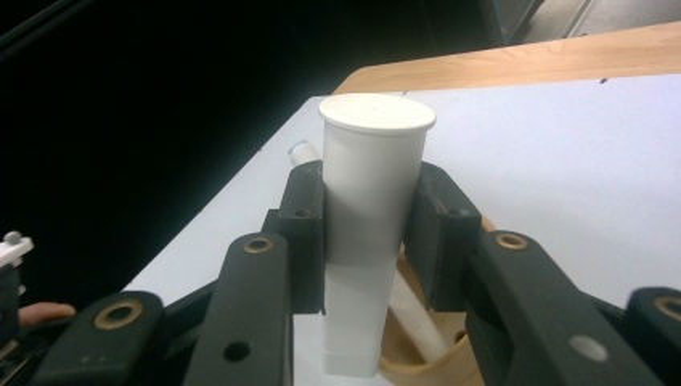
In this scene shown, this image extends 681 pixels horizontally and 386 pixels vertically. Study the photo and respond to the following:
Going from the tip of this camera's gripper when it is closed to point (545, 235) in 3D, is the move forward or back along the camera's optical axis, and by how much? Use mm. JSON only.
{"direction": "forward", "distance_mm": 94}

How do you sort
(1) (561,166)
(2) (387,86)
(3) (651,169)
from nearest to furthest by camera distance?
(3) (651,169) < (1) (561,166) < (2) (387,86)

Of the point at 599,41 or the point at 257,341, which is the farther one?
the point at 599,41

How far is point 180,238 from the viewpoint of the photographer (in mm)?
452

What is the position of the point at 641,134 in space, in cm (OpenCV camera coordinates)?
(19.0, -3.7, 21.8)

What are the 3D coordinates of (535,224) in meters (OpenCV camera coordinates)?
(0.120, 0.019, 0.214)

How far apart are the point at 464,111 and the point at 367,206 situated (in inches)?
10.91

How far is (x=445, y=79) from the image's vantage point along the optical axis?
42.8cm

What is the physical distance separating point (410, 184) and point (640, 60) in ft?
1.06

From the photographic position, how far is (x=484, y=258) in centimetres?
7.2

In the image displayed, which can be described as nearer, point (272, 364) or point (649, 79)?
point (272, 364)

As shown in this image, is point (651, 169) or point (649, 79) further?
point (649, 79)

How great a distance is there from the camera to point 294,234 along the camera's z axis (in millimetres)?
74

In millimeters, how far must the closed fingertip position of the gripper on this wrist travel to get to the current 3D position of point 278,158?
370

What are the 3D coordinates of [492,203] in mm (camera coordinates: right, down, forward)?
(106, 7, 242)

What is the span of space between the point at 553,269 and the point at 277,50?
0.84 metres

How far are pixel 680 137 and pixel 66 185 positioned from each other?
0.82 m

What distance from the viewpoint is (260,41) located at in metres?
0.78

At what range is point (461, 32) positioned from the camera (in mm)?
1184

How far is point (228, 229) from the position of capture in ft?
1.33

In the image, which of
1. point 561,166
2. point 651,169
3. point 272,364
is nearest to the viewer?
point 272,364

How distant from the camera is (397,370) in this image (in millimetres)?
106

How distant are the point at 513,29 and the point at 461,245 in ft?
5.58

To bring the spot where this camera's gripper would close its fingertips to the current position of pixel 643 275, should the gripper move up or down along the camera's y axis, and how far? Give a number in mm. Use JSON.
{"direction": "down", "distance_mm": 33}

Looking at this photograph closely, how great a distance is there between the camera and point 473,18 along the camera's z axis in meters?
1.21

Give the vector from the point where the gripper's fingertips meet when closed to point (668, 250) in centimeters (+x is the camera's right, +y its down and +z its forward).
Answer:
(15.1, 2.1, 5.7)

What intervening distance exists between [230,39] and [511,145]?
666 millimetres
